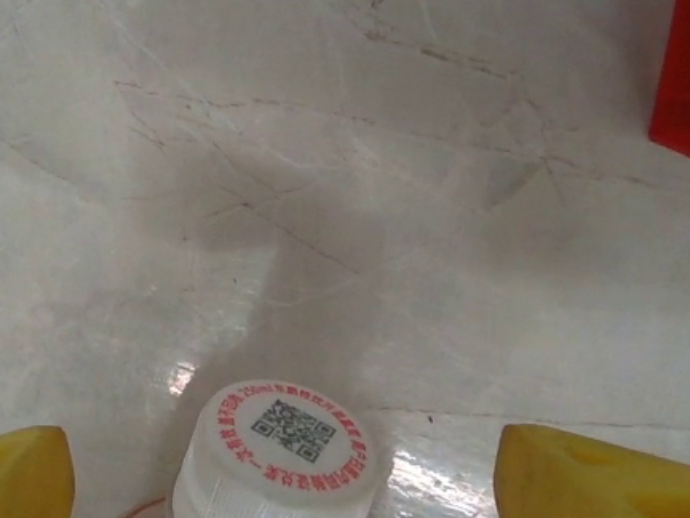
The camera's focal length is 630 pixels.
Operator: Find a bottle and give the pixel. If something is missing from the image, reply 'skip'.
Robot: 281,469
